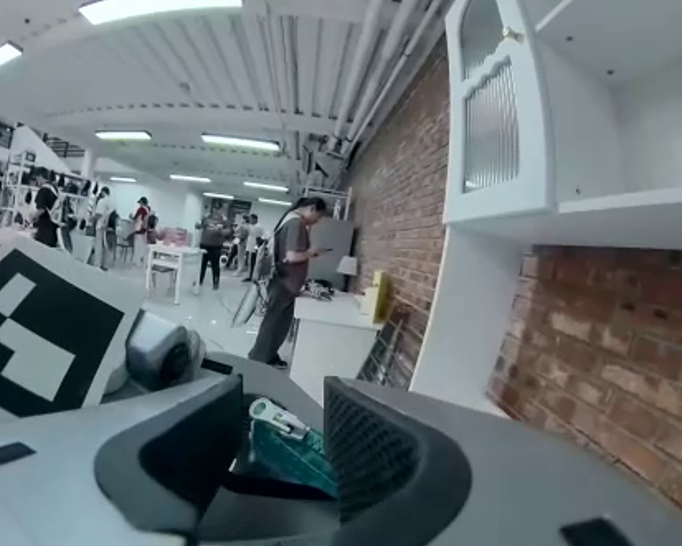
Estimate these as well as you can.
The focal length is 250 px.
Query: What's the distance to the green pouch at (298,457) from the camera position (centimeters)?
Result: Roughly 9.4 centimeters from the viewpoint.
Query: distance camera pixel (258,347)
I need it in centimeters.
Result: Looks like 191.5 centimeters.
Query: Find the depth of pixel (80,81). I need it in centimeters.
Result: Approximately 153.3 centimeters.
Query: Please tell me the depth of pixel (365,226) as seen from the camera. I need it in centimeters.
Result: It's 258.6 centimeters away.
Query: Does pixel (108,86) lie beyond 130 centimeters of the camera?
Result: Yes
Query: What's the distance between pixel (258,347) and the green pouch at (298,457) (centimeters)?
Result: It comes to 200.2 centimeters.
